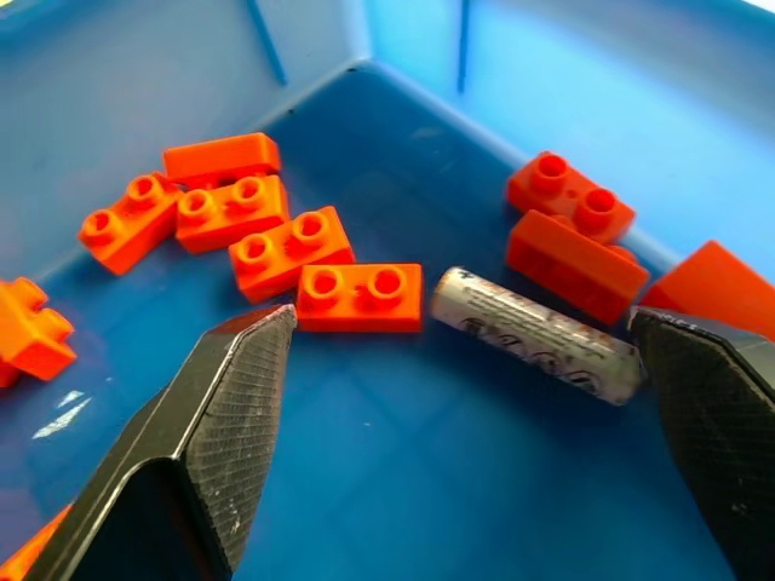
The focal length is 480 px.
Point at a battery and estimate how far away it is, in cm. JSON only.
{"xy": [590, 360], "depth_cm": 10.9}
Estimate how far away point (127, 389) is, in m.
0.131
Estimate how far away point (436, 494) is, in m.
0.108
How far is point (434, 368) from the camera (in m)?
0.123
